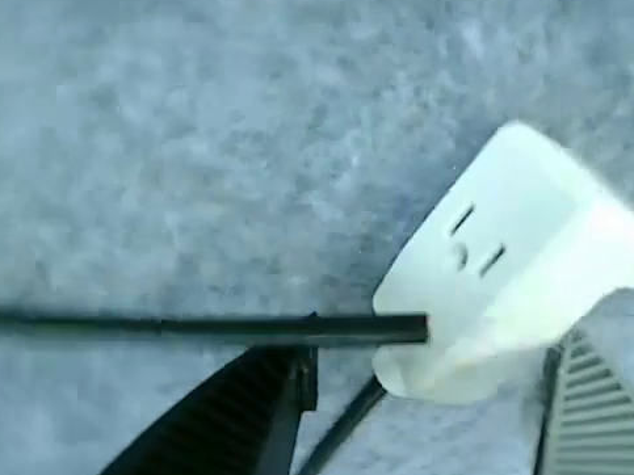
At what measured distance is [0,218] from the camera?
9.8 centimetres

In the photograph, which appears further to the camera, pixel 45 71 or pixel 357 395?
pixel 357 395

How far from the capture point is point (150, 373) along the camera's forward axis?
0.408 ft

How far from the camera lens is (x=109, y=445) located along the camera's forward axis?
134mm

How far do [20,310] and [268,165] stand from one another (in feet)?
0.168

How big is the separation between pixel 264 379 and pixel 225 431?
1.6 cm

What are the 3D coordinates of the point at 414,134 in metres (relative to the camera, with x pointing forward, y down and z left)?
(0.107, -0.019, -0.018)

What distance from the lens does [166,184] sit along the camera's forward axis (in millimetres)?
101

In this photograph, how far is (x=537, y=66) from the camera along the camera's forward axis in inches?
4.10

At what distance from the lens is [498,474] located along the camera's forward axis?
0.608 ft

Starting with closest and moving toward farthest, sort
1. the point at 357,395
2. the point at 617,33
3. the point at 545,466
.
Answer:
1. the point at 545,466
2. the point at 617,33
3. the point at 357,395

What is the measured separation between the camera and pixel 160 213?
0.341 ft

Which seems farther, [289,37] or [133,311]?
[133,311]

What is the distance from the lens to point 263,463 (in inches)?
3.64

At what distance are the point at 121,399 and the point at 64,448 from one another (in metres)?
0.018

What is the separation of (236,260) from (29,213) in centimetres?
3.5

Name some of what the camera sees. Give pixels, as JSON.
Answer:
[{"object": "black cable", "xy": [127, 324]}, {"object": "outlet socket", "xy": [513, 273]}]

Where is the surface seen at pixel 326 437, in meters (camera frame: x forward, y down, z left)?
(0.152, 0.052, -0.002)
